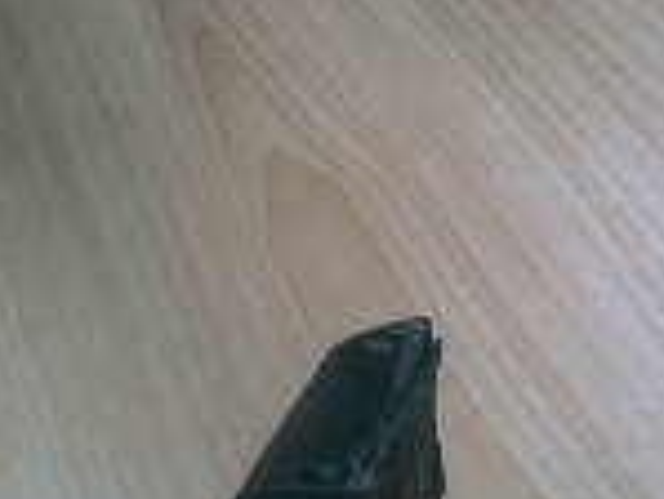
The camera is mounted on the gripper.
Which of the point at (x=314, y=104) and the point at (x=260, y=403) is at the front, depth-wise? the point at (x=260, y=403)
At what distance from the camera does the point at (x=474, y=269) appear? approximately 0.214 m
For this image, determine the depth of the point at (x=24, y=73). approximately 0.315 m
Distance of the point at (x=528, y=296) from the lens? approximately 0.205 m
Between the point at (x=434, y=260) and the point at (x=314, y=104), how far is it? approximately 0.063 m
Depth to the point at (x=434, y=260), please. approximately 0.220 m
Estimate the camera's range to the point at (x=594, y=224). approximately 0.208 m
